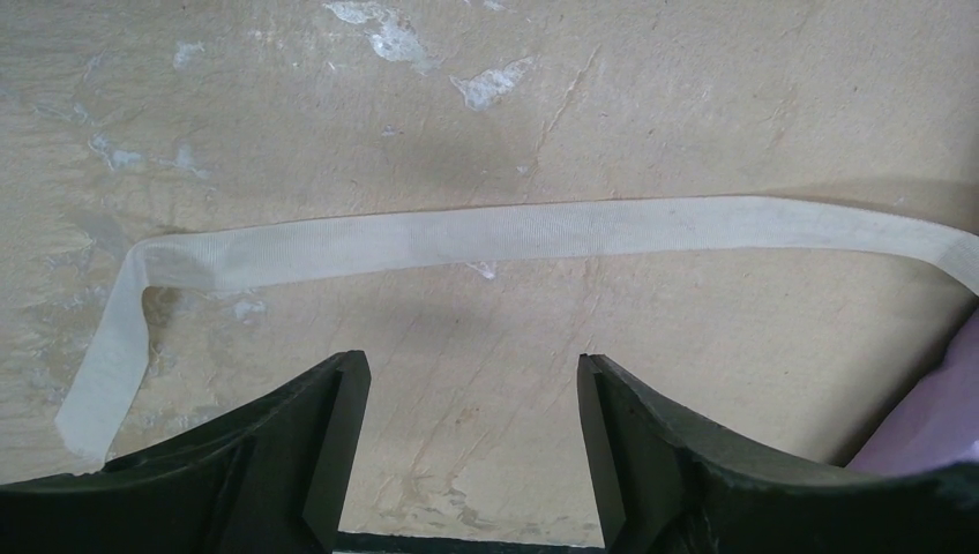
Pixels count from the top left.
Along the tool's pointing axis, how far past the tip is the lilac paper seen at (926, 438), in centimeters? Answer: 2.2 cm.
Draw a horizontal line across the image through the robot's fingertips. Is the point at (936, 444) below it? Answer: Yes.
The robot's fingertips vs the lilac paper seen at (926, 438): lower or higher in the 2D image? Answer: Higher.
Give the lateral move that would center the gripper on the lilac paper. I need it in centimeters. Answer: Right 22.0 cm.
